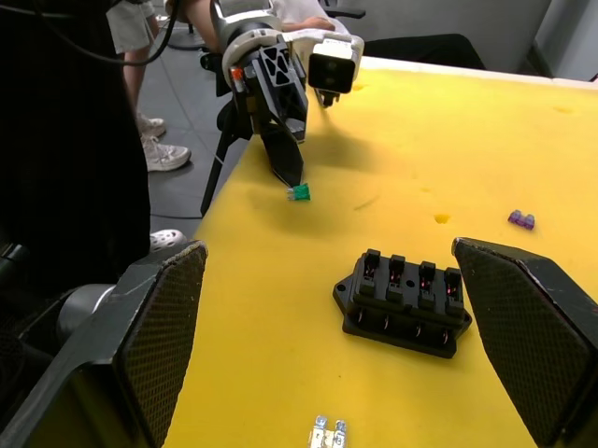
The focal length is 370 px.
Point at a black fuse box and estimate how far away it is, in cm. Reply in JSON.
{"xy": [397, 302], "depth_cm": 20.2}
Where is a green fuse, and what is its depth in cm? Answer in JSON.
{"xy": [297, 193], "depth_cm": 30.5}
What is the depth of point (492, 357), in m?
0.086
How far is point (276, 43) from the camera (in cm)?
29.9
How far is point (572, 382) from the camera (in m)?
0.061
